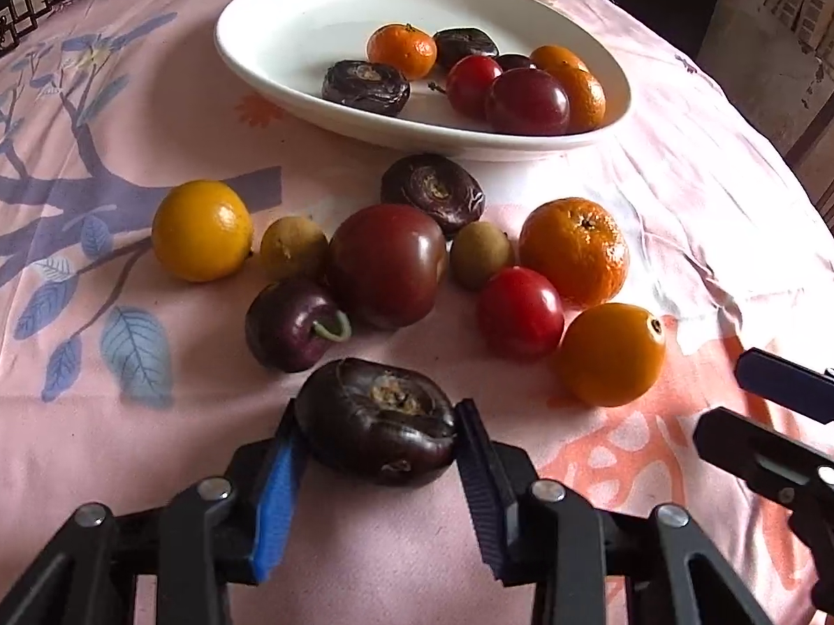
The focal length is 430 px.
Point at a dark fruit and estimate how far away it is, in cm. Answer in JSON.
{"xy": [373, 422], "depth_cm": 9.5}
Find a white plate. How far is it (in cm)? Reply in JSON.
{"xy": [300, 21], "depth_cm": 24.9}
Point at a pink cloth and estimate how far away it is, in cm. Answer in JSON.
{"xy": [16, 364], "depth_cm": 12.2}
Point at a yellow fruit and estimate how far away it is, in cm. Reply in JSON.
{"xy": [202, 232], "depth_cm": 13.1}
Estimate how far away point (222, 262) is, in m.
0.138
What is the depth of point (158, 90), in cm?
20.7
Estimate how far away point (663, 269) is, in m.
0.176
